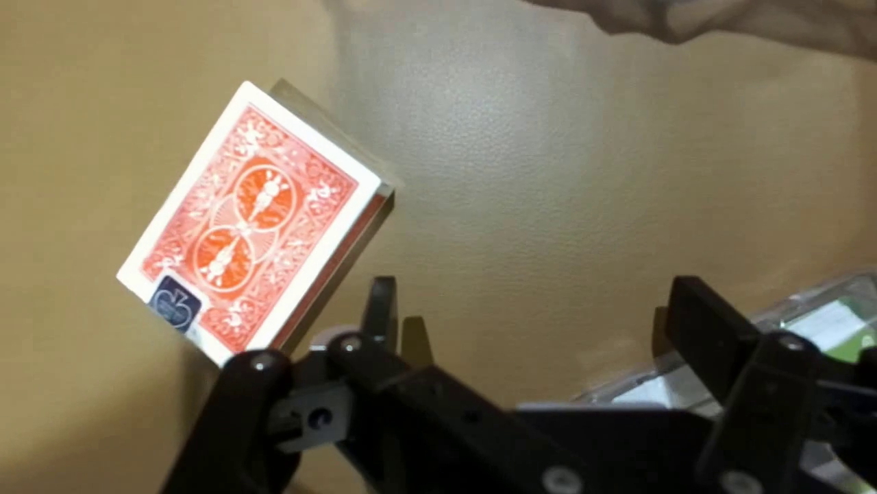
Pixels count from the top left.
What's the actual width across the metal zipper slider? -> I don't see the metal zipper slider anywhere in the frame.
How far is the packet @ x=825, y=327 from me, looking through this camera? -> 17.3 cm.
